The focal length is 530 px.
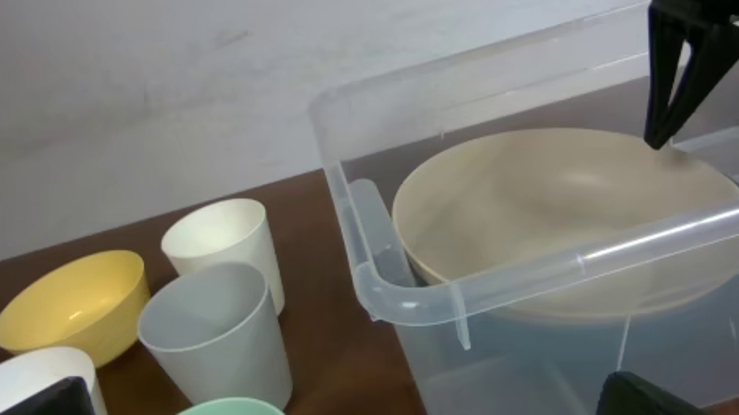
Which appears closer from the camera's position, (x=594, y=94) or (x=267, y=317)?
(x=267, y=317)

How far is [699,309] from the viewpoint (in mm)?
213

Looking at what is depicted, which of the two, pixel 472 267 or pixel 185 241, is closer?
pixel 472 267

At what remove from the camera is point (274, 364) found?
0.998 ft

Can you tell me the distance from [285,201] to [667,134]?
1.246 feet

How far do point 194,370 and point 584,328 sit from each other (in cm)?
19.4

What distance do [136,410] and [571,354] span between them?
29.2 centimetres

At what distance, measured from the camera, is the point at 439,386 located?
21.2cm

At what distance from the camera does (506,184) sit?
401 millimetres

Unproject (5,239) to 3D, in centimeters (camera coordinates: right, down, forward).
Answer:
(-43.7, 3.9, 61.2)

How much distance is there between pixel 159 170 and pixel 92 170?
7.4 cm

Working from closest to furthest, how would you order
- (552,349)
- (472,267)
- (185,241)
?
1. (552,349)
2. (472,267)
3. (185,241)

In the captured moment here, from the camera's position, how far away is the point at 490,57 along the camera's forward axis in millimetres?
402

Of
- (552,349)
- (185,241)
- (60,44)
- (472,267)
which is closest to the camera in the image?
(552,349)

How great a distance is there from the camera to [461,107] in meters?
0.415

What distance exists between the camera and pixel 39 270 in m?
0.572

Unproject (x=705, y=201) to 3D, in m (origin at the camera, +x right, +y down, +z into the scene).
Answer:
(0.203, -0.004, 0.321)

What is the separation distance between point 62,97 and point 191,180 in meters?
0.160

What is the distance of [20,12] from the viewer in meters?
0.515

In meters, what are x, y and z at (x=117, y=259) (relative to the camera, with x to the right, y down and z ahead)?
(-0.223, 0.046, 0.455)

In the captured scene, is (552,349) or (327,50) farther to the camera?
(327,50)

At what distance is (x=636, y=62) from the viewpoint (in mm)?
426

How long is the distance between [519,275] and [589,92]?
310 mm
